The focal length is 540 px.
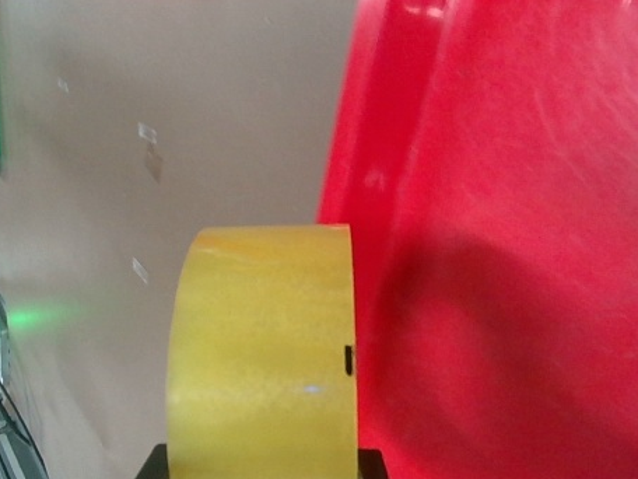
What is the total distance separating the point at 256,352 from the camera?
0.442 ft

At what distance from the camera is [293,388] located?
0.429ft

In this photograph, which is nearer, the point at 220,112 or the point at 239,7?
the point at 239,7

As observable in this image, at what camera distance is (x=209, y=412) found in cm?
13.1

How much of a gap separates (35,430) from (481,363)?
102.0 centimetres

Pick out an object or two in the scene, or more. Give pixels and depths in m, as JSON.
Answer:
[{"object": "tape", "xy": [263, 360], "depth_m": 0.134}]

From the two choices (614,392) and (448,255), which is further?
(448,255)

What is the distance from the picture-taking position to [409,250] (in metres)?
0.258

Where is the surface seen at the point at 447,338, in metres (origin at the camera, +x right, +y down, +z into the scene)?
(0.059, 0.046, 0.247)

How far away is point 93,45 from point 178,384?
47.0 cm

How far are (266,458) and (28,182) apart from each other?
75.1 cm

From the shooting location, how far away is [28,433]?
1.023m

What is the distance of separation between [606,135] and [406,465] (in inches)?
7.28

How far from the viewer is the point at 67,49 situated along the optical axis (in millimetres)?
564

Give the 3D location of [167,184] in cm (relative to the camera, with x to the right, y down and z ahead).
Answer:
(-12.3, -4.4, 44.0)

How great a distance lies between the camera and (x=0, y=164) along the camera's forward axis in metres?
0.857

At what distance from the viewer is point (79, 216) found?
0.611 metres

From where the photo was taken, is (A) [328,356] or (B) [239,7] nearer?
(A) [328,356]
